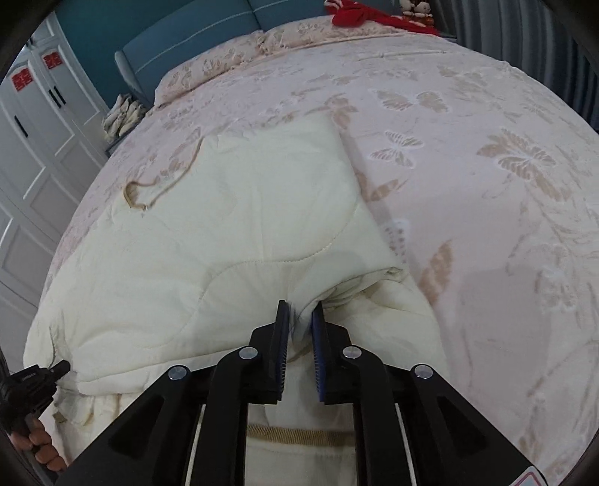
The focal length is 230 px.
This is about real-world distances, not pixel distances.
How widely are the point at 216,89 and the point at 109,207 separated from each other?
608 millimetres

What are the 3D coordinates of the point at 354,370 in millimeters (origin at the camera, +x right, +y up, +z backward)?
(18, -39, -69)

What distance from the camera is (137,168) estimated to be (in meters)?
0.45

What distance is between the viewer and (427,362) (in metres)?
0.10

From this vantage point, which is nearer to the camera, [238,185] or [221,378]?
[221,378]

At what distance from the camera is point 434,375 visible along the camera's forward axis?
0.06 meters

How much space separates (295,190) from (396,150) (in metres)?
0.13

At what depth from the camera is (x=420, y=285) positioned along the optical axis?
13.9 centimetres

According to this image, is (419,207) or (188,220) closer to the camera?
(419,207)

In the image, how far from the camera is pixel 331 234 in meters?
0.15

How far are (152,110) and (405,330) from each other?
150.6cm

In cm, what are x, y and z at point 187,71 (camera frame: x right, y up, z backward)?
(-58.9, 93.4, -82.4)

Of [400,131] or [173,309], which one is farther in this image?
[400,131]

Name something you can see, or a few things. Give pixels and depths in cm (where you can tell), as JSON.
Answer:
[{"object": "pink bedspread", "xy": [486, 168], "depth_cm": 17.0}, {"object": "teal headboard", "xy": [195, 33]}, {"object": "tan drawstring", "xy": [181, 177], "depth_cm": 28.1}]

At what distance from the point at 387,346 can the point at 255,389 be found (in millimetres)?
76

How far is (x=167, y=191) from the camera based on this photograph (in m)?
0.28

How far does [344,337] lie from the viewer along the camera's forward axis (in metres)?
0.09

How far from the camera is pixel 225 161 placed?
23.9 centimetres
